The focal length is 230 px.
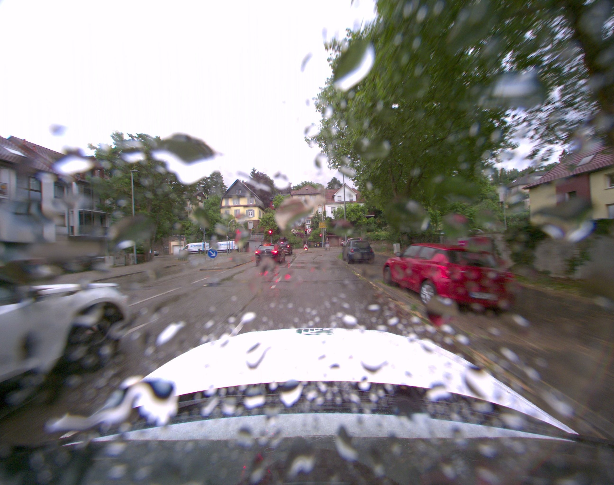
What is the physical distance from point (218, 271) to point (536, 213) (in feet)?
128

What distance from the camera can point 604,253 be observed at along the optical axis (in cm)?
742

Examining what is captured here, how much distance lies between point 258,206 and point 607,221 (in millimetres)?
58196

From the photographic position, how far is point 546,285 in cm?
744

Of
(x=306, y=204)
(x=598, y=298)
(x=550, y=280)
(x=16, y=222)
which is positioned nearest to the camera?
(x=598, y=298)

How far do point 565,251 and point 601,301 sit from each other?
3907mm

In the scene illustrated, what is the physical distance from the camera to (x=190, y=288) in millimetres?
13231

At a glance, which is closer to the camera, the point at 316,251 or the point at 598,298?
the point at 598,298

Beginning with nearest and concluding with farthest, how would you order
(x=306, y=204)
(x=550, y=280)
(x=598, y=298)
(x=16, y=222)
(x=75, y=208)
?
(x=598, y=298) < (x=550, y=280) < (x=16, y=222) < (x=75, y=208) < (x=306, y=204)

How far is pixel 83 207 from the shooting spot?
2340cm

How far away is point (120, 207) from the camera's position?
24948mm

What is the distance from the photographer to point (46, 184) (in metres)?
20.7

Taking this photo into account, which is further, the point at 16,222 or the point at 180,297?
the point at 16,222

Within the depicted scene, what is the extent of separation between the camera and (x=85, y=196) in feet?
84.1

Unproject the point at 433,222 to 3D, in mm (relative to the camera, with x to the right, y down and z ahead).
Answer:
(28873, -4359, 54437)

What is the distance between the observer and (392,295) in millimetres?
6334

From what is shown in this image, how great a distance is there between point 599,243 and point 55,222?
35959mm

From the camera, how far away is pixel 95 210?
24725 mm

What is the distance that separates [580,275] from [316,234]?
4441 cm

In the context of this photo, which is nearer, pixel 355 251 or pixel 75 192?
pixel 355 251

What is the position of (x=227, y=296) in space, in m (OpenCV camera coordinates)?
(-5.06, 3.30, 13.77)

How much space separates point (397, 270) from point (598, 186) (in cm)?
3205

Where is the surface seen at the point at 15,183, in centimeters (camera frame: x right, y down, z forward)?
(-2392, -463, 1861)
